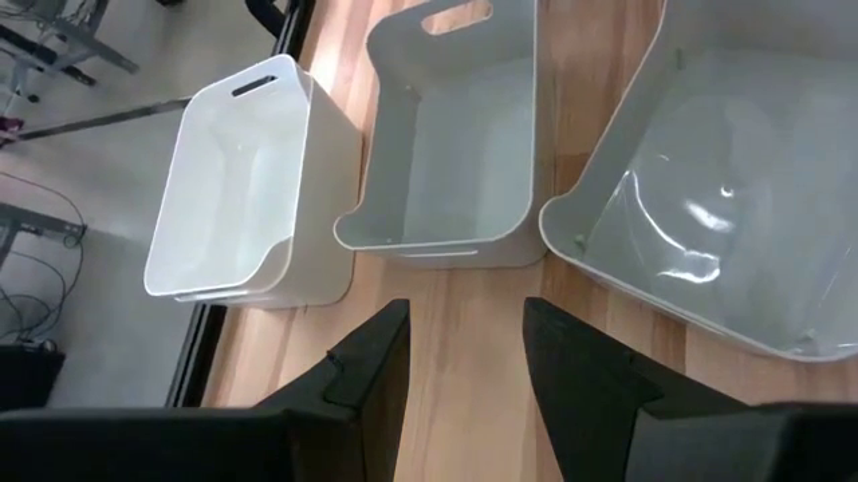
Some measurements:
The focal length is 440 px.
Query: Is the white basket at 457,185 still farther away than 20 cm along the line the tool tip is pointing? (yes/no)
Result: yes
